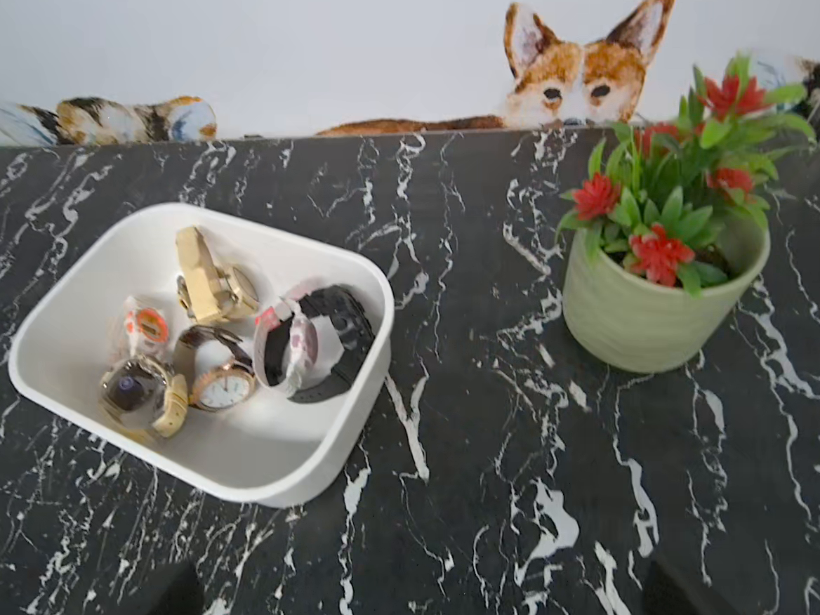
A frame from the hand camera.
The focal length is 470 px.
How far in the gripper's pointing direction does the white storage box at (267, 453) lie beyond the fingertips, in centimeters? Around 19.0 cm forward.
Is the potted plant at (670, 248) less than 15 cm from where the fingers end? No.
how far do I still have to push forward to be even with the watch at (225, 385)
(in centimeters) The watch at (225, 385): 21.3 cm.
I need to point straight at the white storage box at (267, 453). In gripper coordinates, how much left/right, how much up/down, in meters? You'd move 0.113 m to the left and 0.139 m down.
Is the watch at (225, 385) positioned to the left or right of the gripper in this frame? From what I can see, left.
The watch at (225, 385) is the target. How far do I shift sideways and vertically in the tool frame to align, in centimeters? To center the watch at (225, 385) on the tool axis, the gripper moves 14.4 cm to the left and 10.3 cm down.
